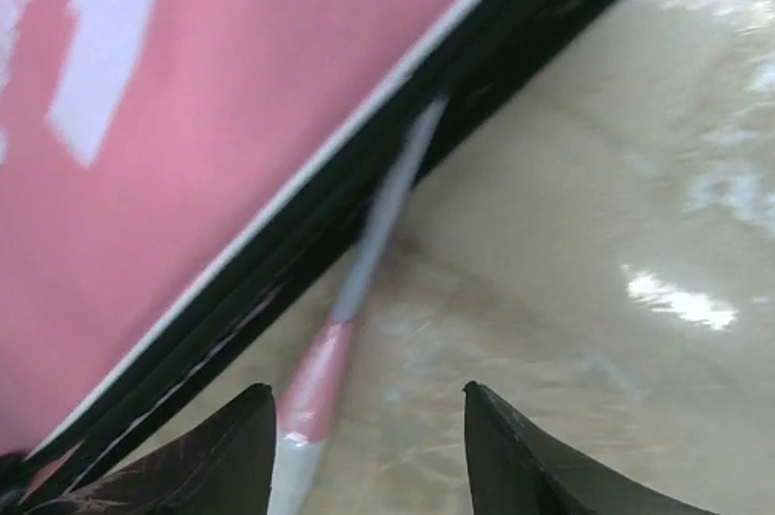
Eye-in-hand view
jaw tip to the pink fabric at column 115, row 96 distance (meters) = 0.100
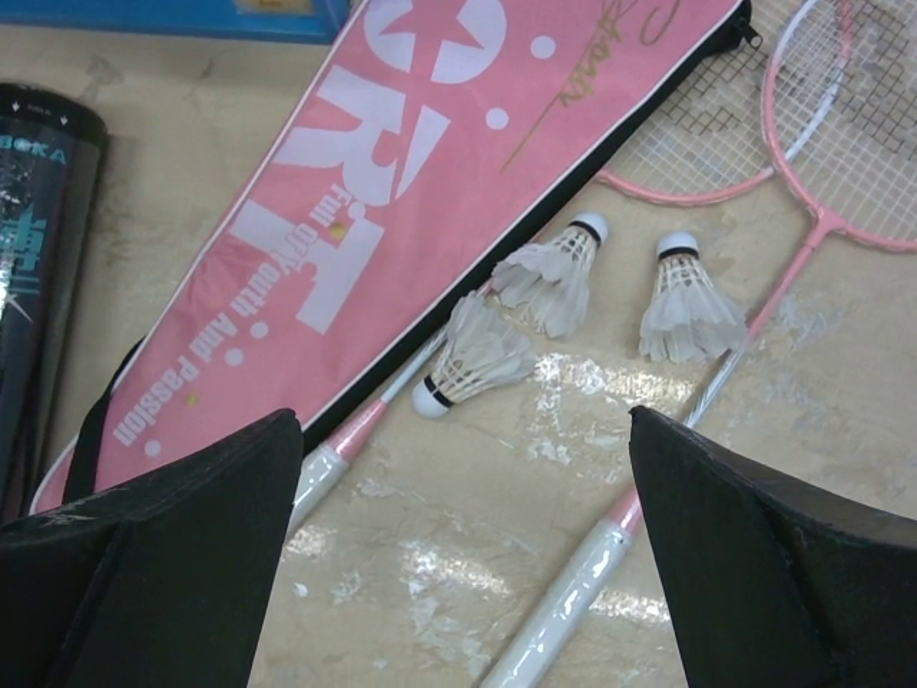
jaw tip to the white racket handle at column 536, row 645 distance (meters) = 0.258
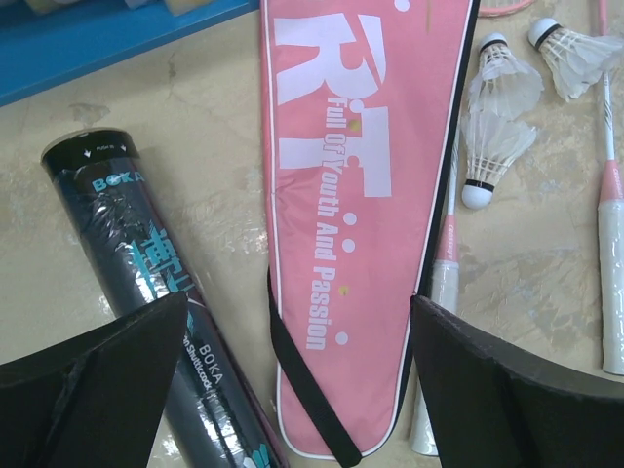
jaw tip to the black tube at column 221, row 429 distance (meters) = 0.162
